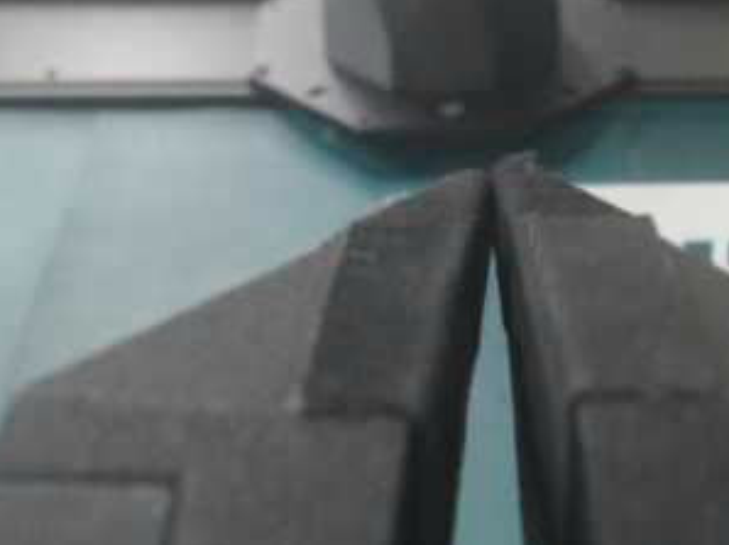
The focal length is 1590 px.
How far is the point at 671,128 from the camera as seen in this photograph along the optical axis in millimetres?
777

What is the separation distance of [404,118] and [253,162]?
0.075 metres

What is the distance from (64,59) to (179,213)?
7.15 inches

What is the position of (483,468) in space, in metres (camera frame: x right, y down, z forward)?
(0.042, 0.069, 0.563)

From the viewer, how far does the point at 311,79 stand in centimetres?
78.7

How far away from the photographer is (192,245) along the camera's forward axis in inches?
27.38

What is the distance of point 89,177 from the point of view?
745mm

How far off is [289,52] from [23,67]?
14.6cm

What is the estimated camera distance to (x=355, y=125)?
29.52 inches

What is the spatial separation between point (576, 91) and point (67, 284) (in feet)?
0.879

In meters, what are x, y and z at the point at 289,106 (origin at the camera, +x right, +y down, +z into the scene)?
(-0.037, -0.082, 0.784)

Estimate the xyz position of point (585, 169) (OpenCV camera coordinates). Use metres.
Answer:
(0.104, -0.048, 0.745)

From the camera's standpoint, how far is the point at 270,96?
79.1 centimetres

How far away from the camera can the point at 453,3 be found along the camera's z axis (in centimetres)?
75.3

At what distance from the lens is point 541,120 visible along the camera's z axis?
758 millimetres

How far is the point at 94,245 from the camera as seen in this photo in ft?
2.287
